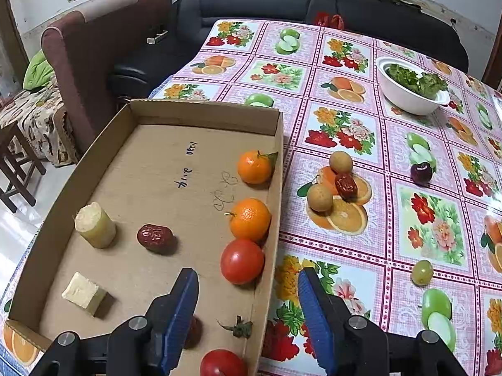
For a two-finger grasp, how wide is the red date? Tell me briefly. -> Close to 2 centimeters.
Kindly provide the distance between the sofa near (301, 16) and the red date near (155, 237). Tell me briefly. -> roughly 147 centimeters
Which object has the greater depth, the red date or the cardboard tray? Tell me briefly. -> The cardboard tray, by depth.
